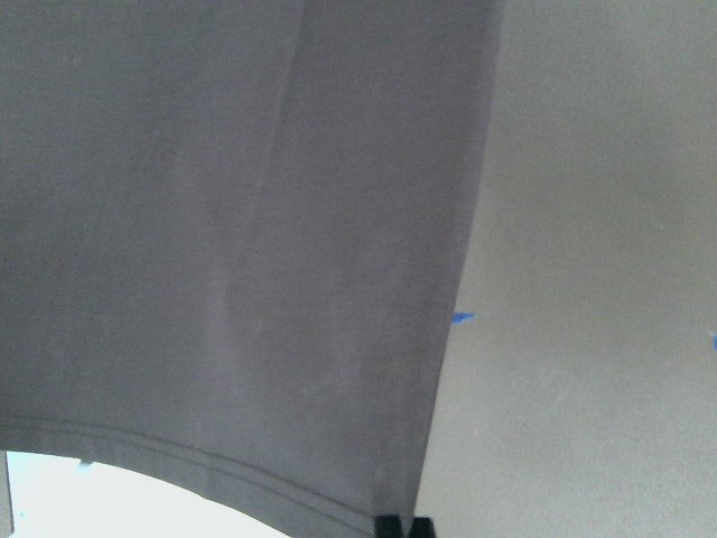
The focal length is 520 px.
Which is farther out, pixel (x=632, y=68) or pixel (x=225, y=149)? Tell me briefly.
pixel (x=225, y=149)
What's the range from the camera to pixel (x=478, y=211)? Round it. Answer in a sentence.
It's about 11 inches away.
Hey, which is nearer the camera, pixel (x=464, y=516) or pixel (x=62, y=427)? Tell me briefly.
Pixel (x=62, y=427).
